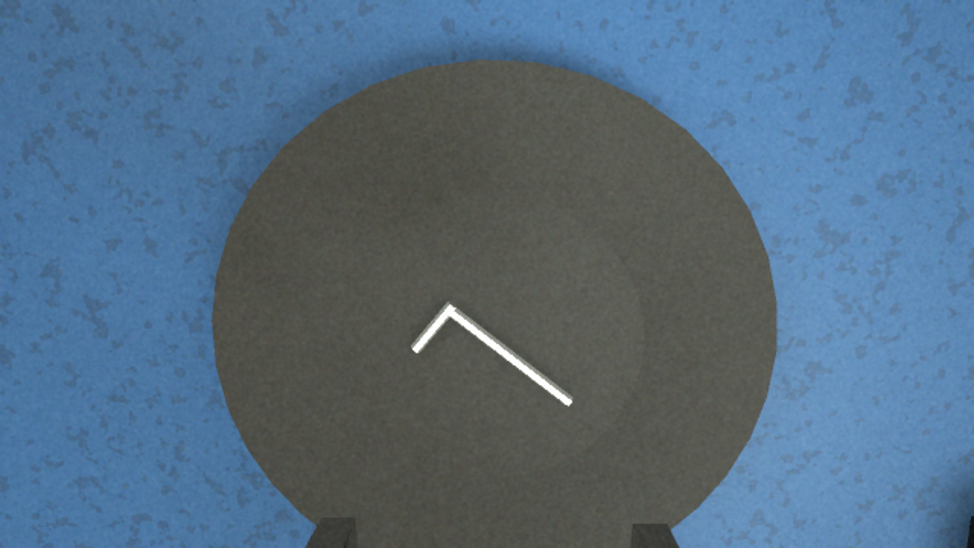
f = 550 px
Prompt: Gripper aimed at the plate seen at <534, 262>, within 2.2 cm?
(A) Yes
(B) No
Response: B

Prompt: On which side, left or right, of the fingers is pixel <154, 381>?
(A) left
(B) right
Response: A

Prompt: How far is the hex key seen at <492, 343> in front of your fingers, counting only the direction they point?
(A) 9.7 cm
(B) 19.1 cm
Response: A

